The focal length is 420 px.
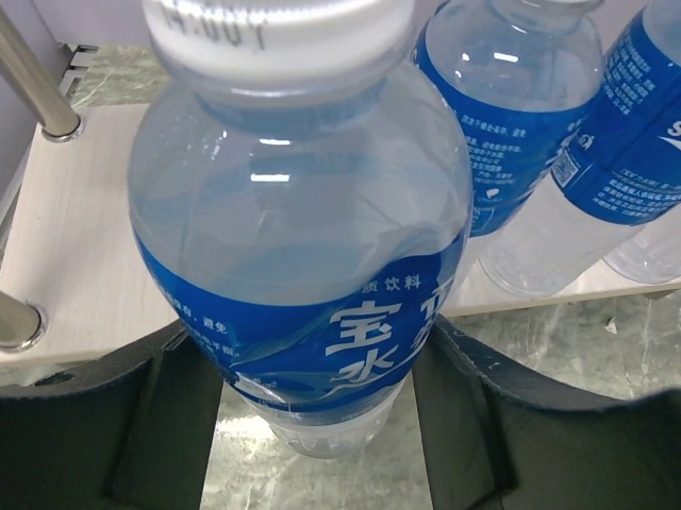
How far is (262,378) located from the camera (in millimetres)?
82

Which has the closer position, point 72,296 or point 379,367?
point 379,367

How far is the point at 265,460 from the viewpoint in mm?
278

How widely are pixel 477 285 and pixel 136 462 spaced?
0.770 ft

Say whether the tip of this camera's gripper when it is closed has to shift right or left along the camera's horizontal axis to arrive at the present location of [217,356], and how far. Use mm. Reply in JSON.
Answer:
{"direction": "left", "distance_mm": 18}

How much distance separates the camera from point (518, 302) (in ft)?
0.89

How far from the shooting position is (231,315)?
6.4 cm

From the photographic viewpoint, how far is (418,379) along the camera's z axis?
13.0 cm

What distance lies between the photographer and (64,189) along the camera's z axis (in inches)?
11.42

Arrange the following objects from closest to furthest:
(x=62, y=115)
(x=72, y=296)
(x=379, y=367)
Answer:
(x=379, y=367) < (x=72, y=296) < (x=62, y=115)

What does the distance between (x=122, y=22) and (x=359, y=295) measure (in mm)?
513

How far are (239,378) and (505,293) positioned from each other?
8.90 inches

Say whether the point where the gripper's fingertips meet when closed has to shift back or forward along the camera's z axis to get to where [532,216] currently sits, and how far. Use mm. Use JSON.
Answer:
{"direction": "forward", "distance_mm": 66}

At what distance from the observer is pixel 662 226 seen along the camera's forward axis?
251mm

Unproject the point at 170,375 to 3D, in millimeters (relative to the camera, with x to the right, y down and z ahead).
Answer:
(-38, 26, 93)

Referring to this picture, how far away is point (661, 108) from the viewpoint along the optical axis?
5.59 inches

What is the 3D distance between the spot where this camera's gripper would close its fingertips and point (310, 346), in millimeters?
77

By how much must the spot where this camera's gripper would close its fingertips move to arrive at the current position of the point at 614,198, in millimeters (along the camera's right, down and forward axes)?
(122, -43, 24)

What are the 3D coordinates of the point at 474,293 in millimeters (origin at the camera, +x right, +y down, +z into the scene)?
(88, 24, 271)

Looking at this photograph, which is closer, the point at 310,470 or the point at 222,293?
the point at 222,293

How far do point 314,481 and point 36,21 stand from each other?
1.747ft

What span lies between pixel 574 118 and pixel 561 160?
67mm

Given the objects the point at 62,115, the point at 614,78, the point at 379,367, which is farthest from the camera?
the point at 62,115

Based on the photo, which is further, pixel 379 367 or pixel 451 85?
pixel 451 85

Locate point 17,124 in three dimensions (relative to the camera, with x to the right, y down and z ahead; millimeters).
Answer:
(-311, -129, 398)

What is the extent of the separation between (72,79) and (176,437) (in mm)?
498

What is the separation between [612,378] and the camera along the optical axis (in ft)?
1.03
